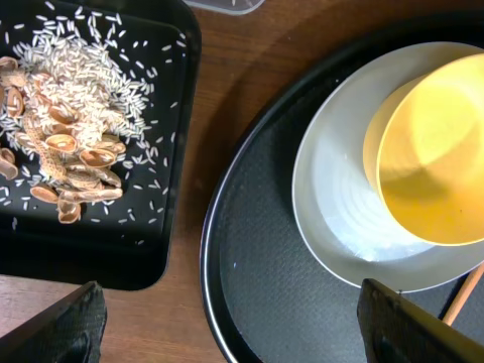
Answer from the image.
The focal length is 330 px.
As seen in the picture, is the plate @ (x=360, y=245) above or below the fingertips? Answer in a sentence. The plate @ (x=360, y=245) appears above the fingertips in the picture.
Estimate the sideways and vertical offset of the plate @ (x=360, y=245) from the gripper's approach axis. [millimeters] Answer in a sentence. To line the gripper up with the plate @ (x=360, y=245) in its own frame, it should move 103 millimeters to the right and 91 millimeters down.
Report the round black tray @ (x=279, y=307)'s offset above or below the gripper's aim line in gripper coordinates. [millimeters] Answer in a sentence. The up/down move of the end effector in its own frame that lines it up with the round black tray @ (x=279, y=307) is 149 millimeters down.
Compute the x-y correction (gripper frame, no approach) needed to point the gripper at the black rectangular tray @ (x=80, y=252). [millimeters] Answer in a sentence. Aligning the claw with the black rectangular tray @ (x=80, y=252) in the gripper's own frame takes 118 millimeters to the left and 86 millimeters down.
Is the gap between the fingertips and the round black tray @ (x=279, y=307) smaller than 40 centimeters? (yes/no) Yes
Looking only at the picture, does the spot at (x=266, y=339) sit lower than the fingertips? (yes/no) Yes.
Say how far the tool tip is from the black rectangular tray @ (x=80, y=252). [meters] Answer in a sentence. The black rectangular tray @ (x=80, y=252) lies roughly 0.196 meters from the fingertips.
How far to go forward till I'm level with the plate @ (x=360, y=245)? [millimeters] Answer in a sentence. Measured along the approach axis, the fingertips are short of the plate @ (x=360, y=245) by 147 millimeters.
